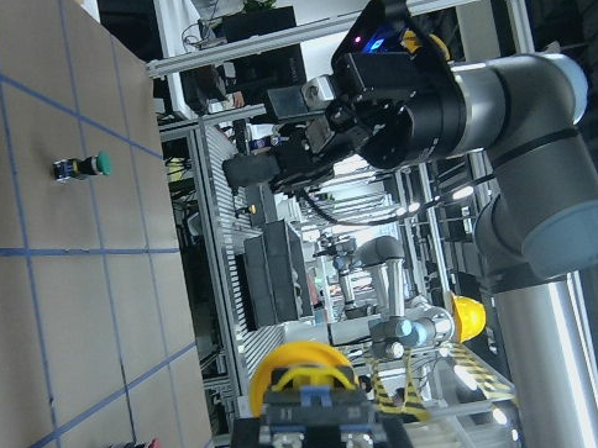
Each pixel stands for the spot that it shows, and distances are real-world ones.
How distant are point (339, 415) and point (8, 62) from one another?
32.20 inches

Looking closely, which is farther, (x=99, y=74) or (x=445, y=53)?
(x=99, y=74)

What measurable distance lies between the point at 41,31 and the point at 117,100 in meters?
0.31

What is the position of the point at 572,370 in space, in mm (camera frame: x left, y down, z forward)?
(-269, 145, 572)

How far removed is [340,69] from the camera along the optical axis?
374 millimetres

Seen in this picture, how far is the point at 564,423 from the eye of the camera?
1.863ft

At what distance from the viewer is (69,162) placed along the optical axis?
0.86 metres

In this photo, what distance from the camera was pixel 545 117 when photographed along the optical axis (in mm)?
482

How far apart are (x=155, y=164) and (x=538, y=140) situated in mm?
1064

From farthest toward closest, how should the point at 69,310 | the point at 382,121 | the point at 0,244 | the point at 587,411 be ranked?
1. the point at 69,310
2. the point at 0,244
3. the point at 587,411
4. the point at 382,121

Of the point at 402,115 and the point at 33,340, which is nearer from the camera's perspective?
the point at 402,115

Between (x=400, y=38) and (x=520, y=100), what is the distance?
0.12 metres

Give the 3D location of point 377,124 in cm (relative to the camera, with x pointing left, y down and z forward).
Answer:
(-5.3, -6.8, 39.4)

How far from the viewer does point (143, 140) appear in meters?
1.34

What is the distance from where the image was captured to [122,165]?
3.822ft

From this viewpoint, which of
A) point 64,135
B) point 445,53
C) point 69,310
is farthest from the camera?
point 64,135

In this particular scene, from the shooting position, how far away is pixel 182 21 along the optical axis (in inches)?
96.04

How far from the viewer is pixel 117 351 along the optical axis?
0.97 metres

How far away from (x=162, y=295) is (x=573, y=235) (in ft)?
3.13

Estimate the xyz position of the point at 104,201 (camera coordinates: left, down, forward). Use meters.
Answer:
(0.355, -0.041, 1.032)

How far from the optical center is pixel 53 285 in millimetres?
795

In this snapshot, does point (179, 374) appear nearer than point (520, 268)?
No

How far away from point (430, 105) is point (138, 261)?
34.31 inches
